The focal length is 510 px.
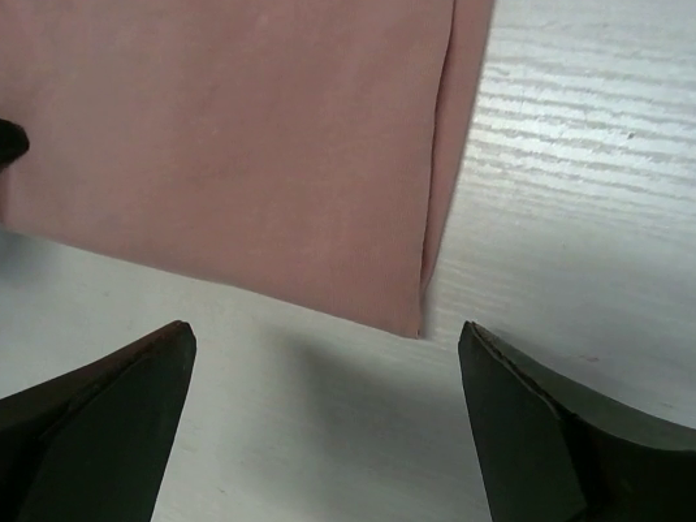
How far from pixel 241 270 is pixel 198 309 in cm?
3.1

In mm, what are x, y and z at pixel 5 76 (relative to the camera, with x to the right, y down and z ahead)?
(-167, -90, 250)

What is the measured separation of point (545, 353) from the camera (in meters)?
0.16

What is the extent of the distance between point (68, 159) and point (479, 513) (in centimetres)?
22.7

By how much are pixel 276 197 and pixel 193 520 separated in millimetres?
148

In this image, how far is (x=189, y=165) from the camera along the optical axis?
20.8 cm

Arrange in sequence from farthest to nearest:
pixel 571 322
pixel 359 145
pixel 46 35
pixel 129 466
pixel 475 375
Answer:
pixel 46 35, pixel 359 145, pixel 571 322, pixel 475 375, pixel 129 466

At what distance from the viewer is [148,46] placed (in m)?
0.21

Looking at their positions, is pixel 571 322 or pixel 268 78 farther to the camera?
pixel 268 78

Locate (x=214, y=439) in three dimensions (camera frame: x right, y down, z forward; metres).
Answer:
(-0.057, 0.076, 0.213)

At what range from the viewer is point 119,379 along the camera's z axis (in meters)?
0.10

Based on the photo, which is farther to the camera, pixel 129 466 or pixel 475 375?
pixel 475 375

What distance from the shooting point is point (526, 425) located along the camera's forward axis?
97mm

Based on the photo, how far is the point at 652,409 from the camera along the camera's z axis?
150 mm

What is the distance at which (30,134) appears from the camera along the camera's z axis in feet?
0.80

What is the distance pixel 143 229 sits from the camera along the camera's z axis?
0.21 metres

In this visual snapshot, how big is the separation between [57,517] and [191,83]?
0.17 meters

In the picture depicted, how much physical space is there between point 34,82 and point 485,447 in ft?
0.83

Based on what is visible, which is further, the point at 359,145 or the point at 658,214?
the point at 359,145

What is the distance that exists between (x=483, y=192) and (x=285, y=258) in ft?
0.24

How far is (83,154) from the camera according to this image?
0.23 m

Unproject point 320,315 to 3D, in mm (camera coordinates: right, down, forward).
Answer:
(-10, 20, 189)

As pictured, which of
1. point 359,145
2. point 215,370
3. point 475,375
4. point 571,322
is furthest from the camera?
point 215,370
